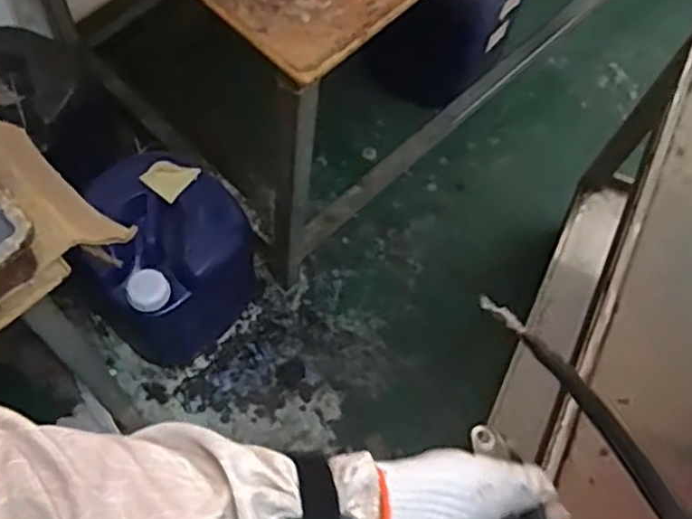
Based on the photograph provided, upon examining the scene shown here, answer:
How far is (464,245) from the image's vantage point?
64.59 inches

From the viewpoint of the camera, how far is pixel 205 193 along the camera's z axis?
1217 mm

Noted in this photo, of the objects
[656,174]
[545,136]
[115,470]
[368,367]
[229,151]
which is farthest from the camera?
[545,136]

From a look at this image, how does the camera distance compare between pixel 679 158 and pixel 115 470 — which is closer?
pixel 115 470

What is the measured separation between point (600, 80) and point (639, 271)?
104.0 cm

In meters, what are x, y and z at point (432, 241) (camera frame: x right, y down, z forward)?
(0.191, -0.038, 1.657)

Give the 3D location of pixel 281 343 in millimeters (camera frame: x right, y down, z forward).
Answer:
(-143, 182, 1510)

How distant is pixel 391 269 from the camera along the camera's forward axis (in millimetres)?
1610

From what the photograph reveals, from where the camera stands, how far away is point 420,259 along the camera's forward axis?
1.634m

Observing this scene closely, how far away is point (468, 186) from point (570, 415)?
0.923 m

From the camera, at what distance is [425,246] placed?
1.654 metres

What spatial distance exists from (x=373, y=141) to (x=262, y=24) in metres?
0.921

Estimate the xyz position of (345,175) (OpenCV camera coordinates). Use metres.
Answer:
(-0.009, -0.201, 1.728)

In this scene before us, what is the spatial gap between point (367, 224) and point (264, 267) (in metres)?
0.278

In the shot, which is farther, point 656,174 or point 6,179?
point 656,174

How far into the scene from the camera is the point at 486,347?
1471 millimetres

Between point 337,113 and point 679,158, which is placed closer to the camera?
point 679,158

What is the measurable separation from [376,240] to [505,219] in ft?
0.954

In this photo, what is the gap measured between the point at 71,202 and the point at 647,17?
1.674m

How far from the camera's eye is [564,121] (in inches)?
73.41

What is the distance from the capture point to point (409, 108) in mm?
1705

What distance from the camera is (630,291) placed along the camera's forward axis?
0.999 meters

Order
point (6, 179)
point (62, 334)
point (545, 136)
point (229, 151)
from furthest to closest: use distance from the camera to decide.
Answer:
1. point (545, 136)
2. point (229, 151)
3. point (62, 334)
4. point (6, 179)
